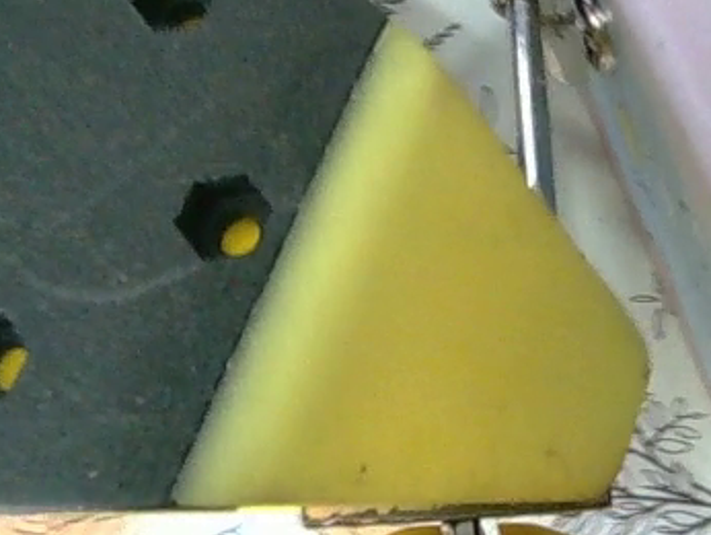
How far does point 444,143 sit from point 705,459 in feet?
0.240

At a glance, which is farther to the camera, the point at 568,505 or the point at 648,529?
the point at 648,529

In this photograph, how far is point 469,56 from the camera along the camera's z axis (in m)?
0.158

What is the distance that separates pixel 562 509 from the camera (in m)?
0.066

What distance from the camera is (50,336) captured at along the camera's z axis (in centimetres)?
5.3

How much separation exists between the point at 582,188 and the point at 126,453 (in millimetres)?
100

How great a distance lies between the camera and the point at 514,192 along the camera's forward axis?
6.0 cm

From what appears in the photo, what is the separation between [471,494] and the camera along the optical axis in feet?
0.193

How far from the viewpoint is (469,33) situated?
0.161 meters

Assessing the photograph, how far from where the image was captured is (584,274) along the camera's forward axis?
6.4 centimetres

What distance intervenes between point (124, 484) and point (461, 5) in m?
0.138

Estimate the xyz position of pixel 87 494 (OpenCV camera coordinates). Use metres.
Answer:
(-0.016, 0.014, 0.051)

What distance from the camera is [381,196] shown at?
55 millimetres

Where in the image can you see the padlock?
(533, 105)

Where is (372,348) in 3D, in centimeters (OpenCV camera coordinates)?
(0.1, 0.5, 5.4)

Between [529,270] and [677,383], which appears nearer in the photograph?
[529,270]
